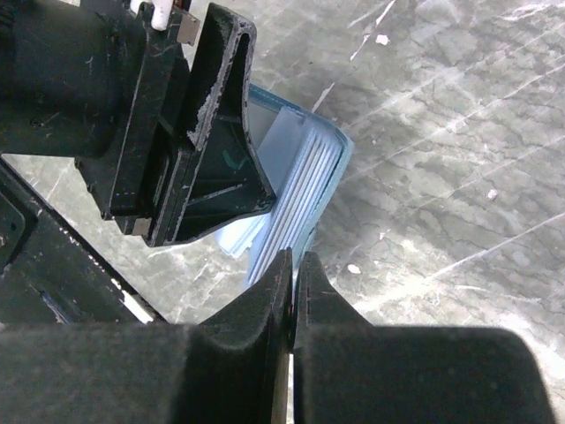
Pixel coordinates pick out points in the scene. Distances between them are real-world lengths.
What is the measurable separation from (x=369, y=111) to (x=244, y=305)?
0.175 m

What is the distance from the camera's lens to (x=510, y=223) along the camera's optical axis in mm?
210

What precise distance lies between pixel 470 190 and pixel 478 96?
0.053 m

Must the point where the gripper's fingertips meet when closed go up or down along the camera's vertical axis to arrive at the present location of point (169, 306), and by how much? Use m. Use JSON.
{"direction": "down", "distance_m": 0.056}

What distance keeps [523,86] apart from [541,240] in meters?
0.087

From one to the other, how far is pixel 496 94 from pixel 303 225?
0.446ft

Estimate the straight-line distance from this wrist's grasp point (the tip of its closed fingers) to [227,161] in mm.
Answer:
64

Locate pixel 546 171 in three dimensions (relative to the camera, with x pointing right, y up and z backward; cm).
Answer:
(14.7, 2.2, -20.0)

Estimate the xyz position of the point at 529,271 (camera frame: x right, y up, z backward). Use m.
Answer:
(0.143, -0.035, -0.210)

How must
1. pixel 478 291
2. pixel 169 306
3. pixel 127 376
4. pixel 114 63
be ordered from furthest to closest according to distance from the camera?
1. pixel 169 306
2. pixel 478 291
3. pixel 114 63
4. pixel 127 376

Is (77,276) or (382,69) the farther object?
(77,276)

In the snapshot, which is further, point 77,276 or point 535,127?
point 77,276

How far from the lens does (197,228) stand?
0.189 m

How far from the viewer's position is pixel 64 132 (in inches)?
5.43

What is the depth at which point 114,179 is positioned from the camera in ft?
0.497

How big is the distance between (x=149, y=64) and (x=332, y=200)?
0.478ft

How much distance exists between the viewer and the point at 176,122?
0.159 meters

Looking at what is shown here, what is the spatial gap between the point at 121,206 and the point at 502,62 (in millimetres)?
208

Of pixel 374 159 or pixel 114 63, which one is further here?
pixel 374 159

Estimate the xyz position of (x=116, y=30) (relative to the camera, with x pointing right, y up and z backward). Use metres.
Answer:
(-0.059, 0.065, -0.142)

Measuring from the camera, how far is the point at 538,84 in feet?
0.645

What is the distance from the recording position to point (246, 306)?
90 millimetres

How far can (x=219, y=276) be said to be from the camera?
0.285 m

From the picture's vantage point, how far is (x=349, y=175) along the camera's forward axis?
241 millimetres

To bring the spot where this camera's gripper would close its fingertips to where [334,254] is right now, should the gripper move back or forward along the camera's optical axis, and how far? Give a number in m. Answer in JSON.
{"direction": "forward", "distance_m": 0.102}

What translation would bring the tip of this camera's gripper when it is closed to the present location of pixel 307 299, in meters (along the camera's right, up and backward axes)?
(0.000, -0.003, 0.056)

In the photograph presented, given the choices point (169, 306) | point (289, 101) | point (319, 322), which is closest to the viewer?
point (319, 322)
